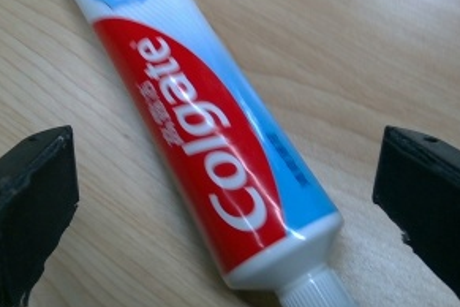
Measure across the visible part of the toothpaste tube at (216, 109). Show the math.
Physical size ≈ 3.5 cm
Edges: (157, 143), (252, 90)
Size in the image = √((252 − 157)² + (143 − 90)²) = 109 px
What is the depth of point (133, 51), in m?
0.121
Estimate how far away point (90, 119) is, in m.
0.141
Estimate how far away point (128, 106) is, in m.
0.143
